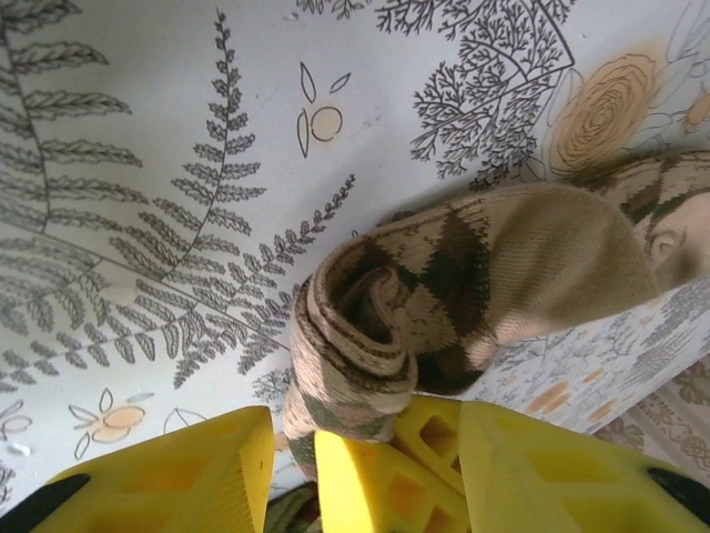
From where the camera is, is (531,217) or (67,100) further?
(531,217)

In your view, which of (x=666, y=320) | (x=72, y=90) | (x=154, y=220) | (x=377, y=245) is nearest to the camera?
(x=72, y=90)

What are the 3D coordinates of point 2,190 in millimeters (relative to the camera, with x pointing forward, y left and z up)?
(70, 59, 13)

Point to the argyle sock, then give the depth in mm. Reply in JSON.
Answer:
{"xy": [466, 278], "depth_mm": 126}

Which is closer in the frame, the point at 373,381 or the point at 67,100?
the point at 67,100

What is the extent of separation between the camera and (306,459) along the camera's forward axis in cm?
15.3

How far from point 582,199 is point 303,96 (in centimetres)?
8.2

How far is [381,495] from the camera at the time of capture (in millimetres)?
116

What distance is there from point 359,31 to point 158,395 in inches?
4.26

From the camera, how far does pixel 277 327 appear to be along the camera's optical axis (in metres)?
0.127

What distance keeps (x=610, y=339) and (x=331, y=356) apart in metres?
0.281

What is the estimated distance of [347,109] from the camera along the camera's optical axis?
0.292 ft

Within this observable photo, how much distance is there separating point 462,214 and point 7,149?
97 millimetres

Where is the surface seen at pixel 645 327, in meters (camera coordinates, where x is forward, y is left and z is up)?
(0.327, -0.219, -0.046)

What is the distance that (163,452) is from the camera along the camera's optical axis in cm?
7.1

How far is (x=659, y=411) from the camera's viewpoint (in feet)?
2.034

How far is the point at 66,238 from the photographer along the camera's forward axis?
80mm

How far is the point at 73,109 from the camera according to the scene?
67 millimetres
